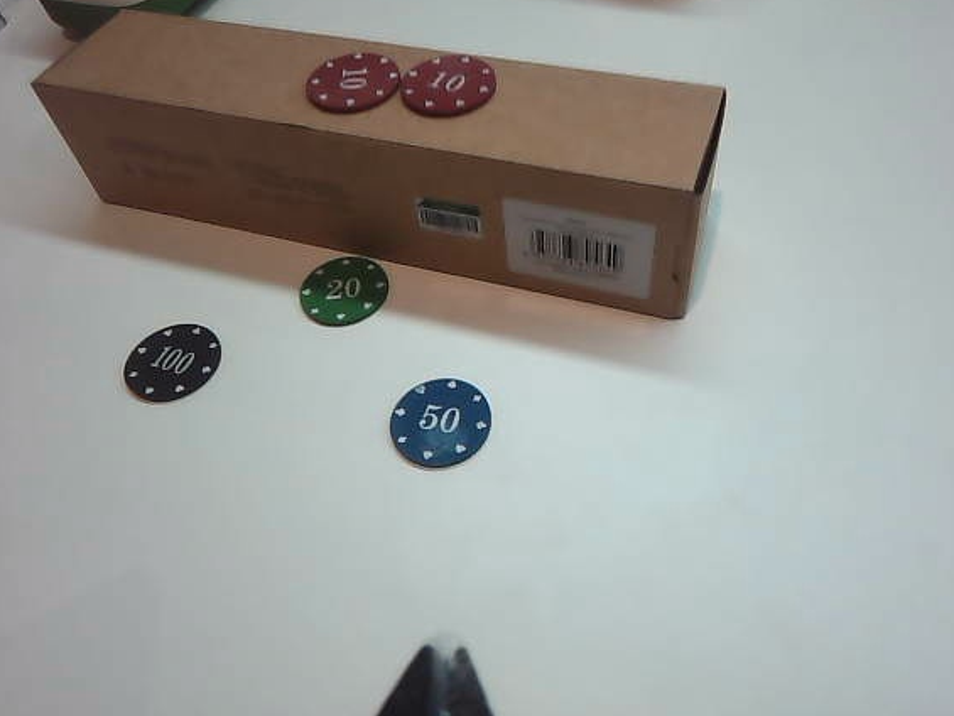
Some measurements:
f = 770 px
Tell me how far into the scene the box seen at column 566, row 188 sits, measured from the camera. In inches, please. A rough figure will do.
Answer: 11 inches.
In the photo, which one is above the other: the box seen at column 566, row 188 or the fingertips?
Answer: The box seen at column 566, row 188 appears above the fingertips in the photo.
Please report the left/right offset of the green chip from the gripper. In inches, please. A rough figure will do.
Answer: Left 3 inches.
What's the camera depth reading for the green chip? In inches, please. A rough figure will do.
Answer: 13 inches.
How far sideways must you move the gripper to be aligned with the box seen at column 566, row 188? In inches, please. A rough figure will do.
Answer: Right 1 inch.
